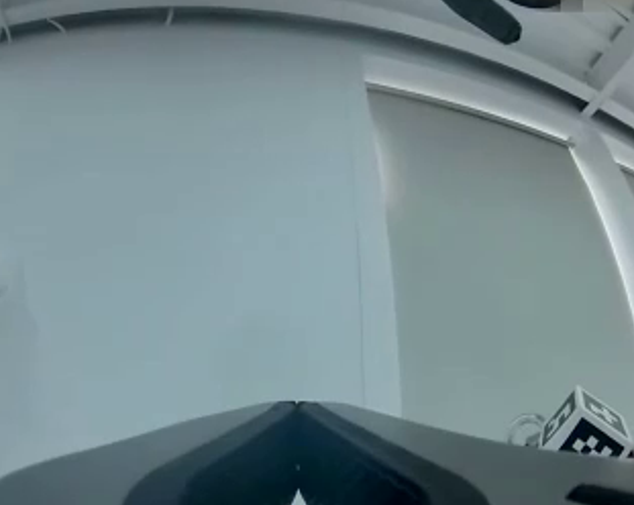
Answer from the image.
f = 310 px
Prompt: Which of the surface at [327, 233] and the surface at [486, 55] is at the greater distance from the camera?
Response: surface at [486, 55]

Prompt: Estimate depth: the surface at [206, 161]. Use centimeters. Number only.
Response: 91.4

Prompt: Camera distance of the surface at [339, 273] in centimeters? Number only.
Response: 81.8

Prompt: Which is nearest the camera out of the surface at [347, 100] and the surface at [545, 174]?
Response: surface at [347, 100]

Prompt: 80 centimetres — is the surface at [341, 74] closer than that to the camera? (Y/N)
Response: N

